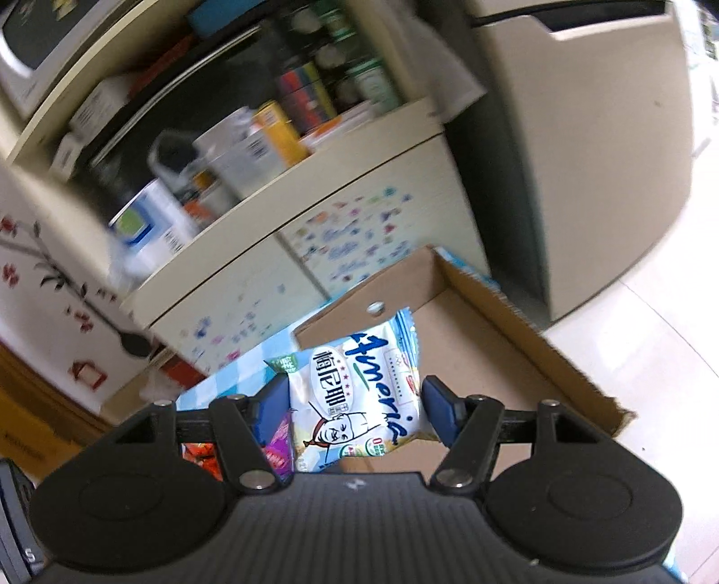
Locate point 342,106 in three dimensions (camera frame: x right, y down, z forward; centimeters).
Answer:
(-2.3, -29.3, 42.8)

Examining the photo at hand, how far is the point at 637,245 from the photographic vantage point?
1.722ft

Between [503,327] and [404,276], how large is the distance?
4.98 inches

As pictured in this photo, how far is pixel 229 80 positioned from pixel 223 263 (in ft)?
0.88

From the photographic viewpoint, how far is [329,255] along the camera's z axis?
1.558 feet

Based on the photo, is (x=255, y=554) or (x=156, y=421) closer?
(x=255, y=554)

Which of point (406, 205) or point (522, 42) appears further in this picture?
point (406, 205)

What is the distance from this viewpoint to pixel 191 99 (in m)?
0.37

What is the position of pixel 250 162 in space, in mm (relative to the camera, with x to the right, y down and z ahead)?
(-131, -175, 367)

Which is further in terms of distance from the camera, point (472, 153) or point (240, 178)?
point (472, 153)

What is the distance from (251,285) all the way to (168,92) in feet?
1.01

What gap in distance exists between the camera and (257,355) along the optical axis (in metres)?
0.52

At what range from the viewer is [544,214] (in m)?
0.41

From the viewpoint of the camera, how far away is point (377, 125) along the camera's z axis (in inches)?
15.04

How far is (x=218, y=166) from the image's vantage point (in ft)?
1.16

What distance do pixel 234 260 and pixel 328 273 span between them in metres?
0.14

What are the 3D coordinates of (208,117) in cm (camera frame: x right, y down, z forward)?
(-21.9, -27.7, 39.9)

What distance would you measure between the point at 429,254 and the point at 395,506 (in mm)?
350

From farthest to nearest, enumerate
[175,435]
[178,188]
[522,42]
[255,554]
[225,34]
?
[178,188]
[225,34]
[522,42]
[175,435]
[255,554]

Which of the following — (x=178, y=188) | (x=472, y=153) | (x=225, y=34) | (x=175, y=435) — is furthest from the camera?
(x=472, y=153)

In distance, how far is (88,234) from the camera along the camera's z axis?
0.39 metres

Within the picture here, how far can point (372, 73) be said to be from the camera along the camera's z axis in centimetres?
36.9

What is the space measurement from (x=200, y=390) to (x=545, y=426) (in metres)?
0.58
